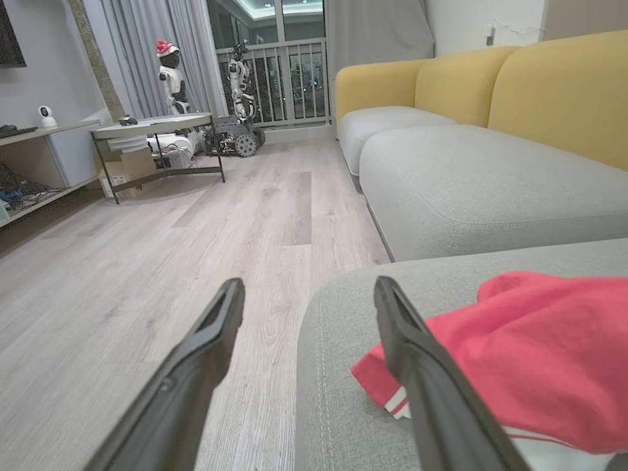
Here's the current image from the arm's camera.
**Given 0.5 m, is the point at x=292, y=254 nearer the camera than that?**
No.

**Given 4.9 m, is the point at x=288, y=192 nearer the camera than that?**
Yes.

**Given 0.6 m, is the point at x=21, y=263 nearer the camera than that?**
No.

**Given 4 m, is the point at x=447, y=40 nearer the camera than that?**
Yes.

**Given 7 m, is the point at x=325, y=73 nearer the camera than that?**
Yes.

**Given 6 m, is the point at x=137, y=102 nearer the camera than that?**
Yes.

